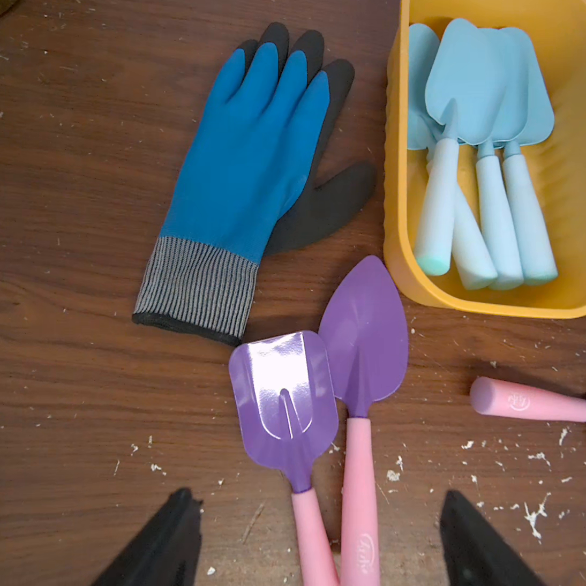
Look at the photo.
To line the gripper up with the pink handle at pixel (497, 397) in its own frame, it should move 133mm to the right and 94mm down.
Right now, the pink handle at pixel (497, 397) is 213mm from the gripper tips.
